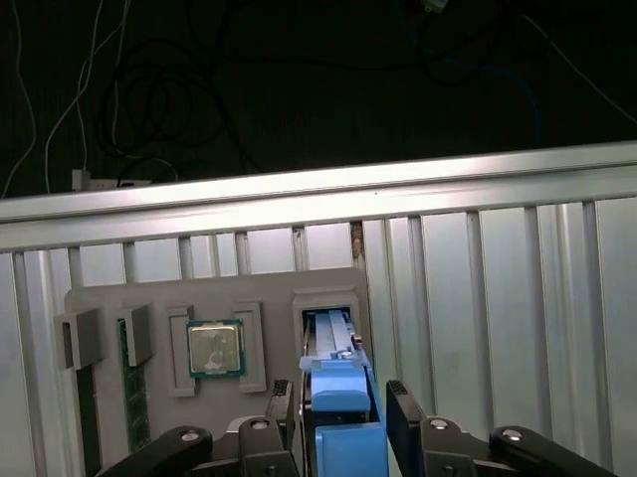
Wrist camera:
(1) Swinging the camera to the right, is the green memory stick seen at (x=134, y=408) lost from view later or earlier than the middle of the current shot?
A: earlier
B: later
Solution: A
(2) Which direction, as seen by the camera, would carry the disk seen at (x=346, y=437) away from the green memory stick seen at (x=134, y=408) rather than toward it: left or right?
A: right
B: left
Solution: A
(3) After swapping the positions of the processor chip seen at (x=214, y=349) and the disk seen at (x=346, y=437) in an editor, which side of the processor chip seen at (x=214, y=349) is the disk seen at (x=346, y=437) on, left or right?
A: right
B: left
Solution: B
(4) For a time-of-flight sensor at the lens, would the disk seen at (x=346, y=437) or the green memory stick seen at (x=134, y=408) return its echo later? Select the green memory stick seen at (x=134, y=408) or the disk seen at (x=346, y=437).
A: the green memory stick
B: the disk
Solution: A
